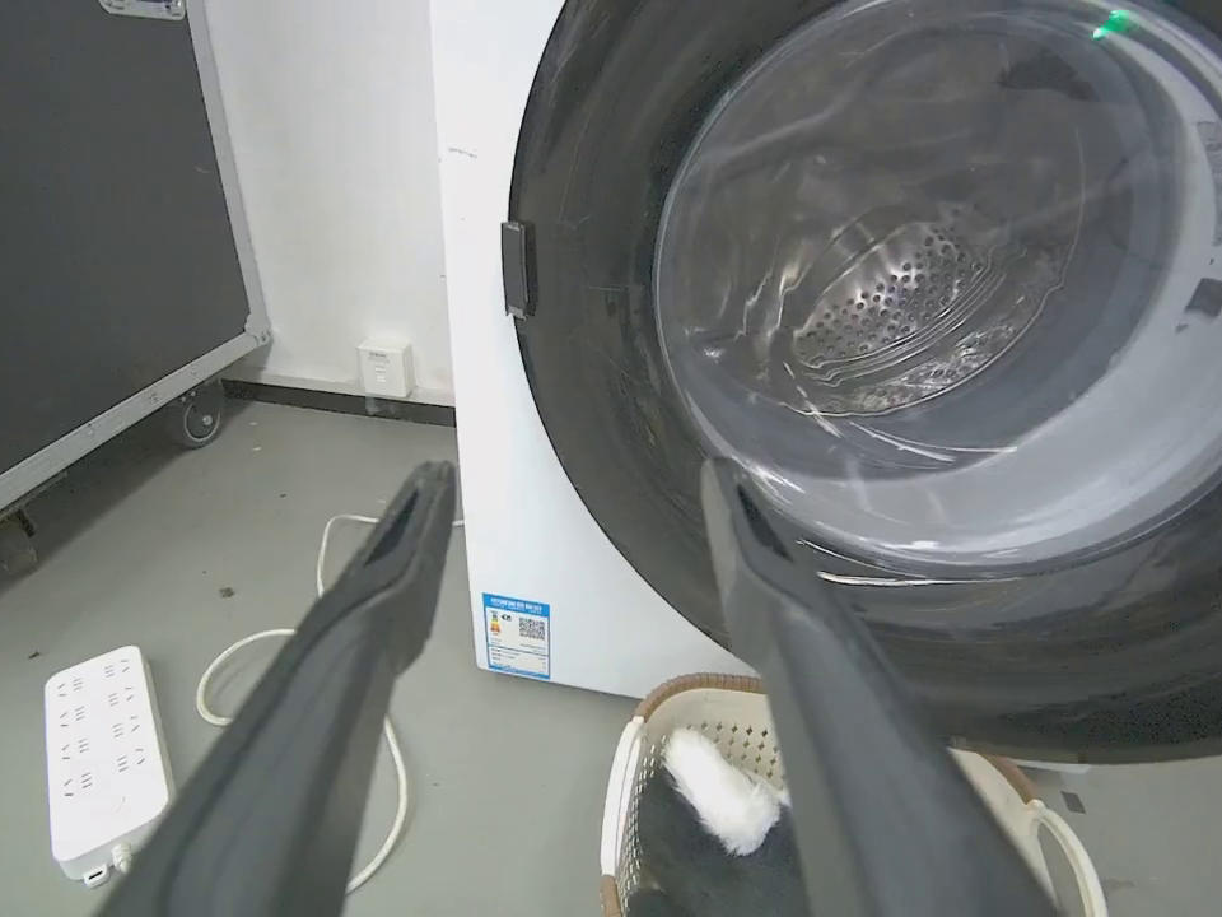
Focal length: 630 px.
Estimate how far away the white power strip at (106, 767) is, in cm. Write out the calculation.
True size ~ 11.4 cm
Endpoints: (47, 771), (167, 763)
Apparent size = sqrt((167 - 47)**2 + (771 - 763)**2) = 120 px
Depth = focal length * true size / apparent size = 630 * 11.4 / 120 = 59.9 cm
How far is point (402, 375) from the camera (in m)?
1.148
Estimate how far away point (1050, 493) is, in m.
0.453
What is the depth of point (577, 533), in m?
0.542
